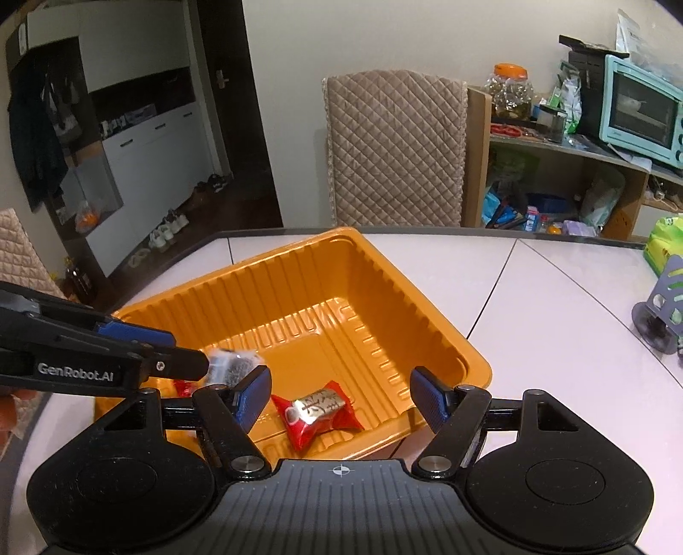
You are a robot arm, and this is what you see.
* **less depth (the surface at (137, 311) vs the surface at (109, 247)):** the surface at (137, 311)
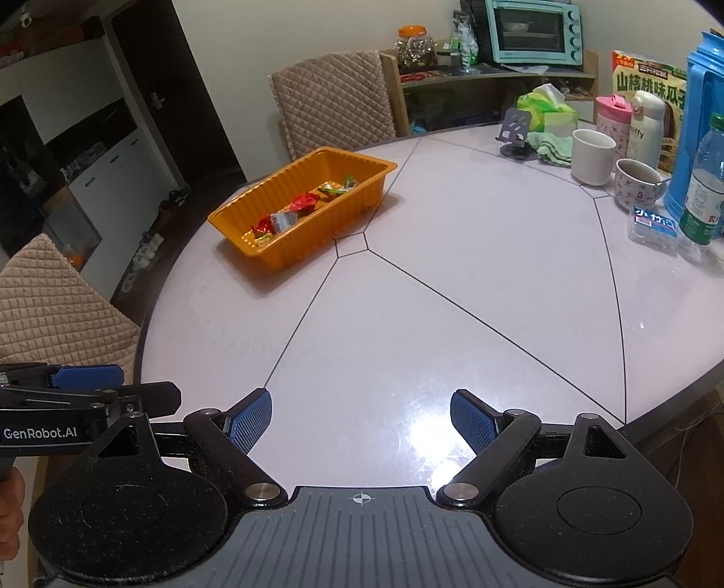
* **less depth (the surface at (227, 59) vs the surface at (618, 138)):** the surface at (618, 138)
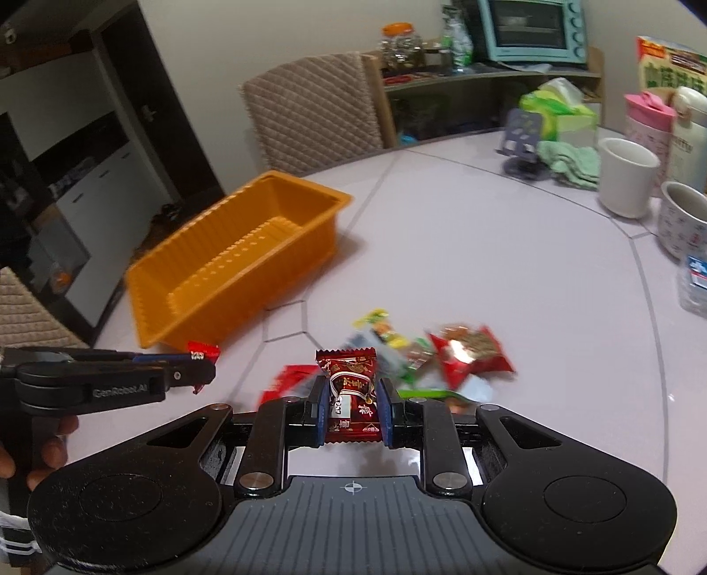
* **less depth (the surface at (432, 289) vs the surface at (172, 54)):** the surface at (432, 289)
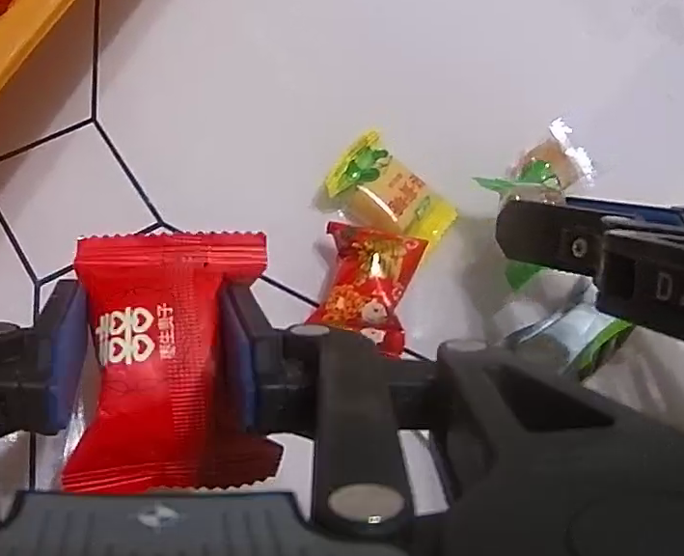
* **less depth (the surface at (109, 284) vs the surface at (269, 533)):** the surface at (269, 533)
